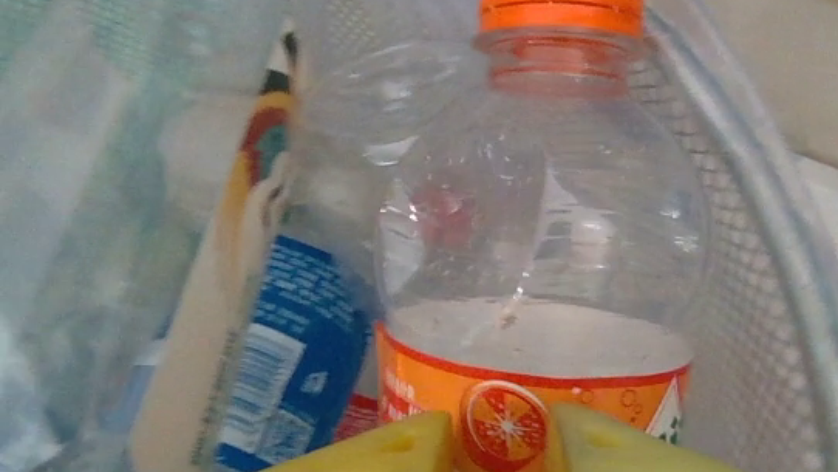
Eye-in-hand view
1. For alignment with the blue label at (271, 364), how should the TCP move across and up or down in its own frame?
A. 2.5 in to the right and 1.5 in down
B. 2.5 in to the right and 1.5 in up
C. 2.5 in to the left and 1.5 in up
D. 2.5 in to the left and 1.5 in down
D
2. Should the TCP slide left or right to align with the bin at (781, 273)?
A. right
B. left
A
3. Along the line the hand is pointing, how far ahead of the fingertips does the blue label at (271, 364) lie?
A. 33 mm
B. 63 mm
B
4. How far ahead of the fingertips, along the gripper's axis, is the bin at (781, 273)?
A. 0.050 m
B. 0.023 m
B
